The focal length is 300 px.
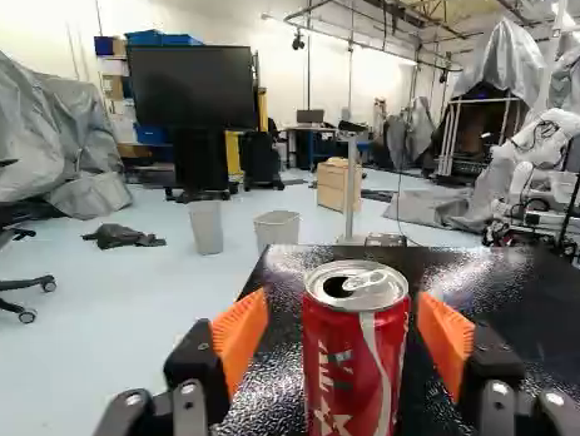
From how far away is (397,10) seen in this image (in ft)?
23.041

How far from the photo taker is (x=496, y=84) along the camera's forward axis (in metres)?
3.952

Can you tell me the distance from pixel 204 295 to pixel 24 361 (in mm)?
821

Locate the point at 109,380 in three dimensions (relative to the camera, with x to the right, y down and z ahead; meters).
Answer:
(-0.730, 0.671, 1.321)

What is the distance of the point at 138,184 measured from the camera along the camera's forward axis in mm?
5730

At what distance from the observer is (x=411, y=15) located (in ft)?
23.560

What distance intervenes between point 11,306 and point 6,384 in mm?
562

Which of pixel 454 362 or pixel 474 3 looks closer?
pixel 454 362

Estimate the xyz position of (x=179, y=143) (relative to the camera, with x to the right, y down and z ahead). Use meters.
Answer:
(-1.389, -0.950, 4.325)

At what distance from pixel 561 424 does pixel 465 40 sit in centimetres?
945.9

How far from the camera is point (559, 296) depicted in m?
0.300

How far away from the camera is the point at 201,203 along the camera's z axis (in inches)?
104.87

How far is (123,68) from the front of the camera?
438.7cm

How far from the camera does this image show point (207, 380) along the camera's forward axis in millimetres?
124

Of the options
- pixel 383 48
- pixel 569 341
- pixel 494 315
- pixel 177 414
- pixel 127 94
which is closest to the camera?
pixel 177 414

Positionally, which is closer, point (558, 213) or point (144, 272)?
point (558, 213)

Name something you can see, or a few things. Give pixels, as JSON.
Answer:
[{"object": "upright can", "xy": [355, 368]}]

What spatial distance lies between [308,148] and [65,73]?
4.090m
